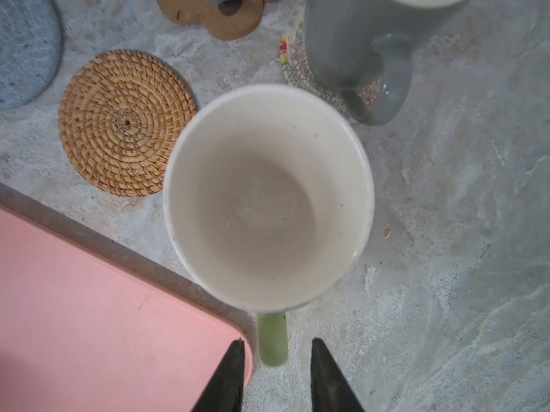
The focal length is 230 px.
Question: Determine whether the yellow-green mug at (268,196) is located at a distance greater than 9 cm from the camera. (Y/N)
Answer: Y

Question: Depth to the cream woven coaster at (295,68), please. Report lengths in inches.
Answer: roughly 7.9 in

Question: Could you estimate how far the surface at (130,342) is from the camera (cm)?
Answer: roughly 18.7 cm

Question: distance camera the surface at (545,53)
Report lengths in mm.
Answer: roughly 227 mm

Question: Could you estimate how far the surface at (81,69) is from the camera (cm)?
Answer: roughly 18.7 cm

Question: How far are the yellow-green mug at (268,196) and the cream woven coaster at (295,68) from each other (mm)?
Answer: roughly 103 mm

